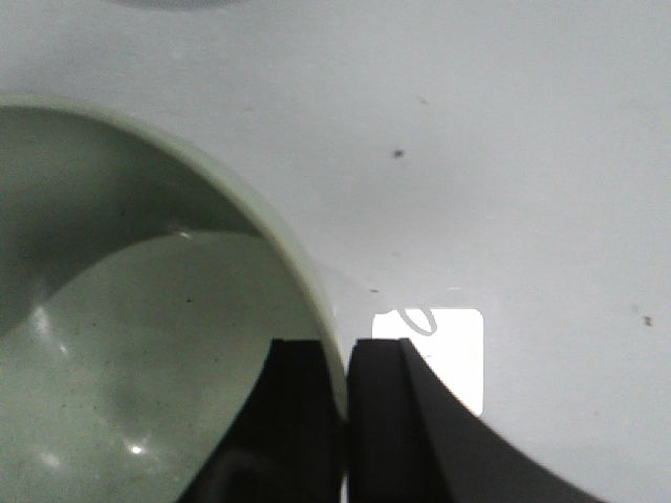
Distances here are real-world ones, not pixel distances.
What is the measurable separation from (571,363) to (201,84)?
0.180m

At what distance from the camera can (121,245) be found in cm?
16.5

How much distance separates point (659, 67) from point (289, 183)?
0.146 metres

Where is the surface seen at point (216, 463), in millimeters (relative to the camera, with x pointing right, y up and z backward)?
(-17, -32, -75)

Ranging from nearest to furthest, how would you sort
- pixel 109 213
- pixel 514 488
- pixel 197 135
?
pixel 514 488, pixel 109 213, pixel 197 135

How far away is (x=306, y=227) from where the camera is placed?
19.5 cm

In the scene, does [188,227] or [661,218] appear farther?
[661,218]

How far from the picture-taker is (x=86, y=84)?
19.0cm

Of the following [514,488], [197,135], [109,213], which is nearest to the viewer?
[514,488]

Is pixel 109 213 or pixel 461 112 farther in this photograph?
pixel 461 112

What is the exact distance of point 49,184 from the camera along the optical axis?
14.5 cm

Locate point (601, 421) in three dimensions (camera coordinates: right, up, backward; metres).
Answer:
(0.109, -0.074, -0.212)

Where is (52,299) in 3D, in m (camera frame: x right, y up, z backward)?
(-0.087, -0.019, -0.162)

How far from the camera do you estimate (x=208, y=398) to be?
0.530 feet

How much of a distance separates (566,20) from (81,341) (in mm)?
202

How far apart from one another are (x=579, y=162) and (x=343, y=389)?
0.492 ft

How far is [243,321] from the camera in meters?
0.164

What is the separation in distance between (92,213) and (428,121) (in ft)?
0.397

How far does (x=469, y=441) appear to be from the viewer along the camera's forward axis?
0.077m

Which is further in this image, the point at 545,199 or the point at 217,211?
the point at 545,199

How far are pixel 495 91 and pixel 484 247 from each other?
5.9cm

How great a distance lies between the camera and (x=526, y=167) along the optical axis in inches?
7.84

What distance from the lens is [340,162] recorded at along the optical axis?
0.640 ft
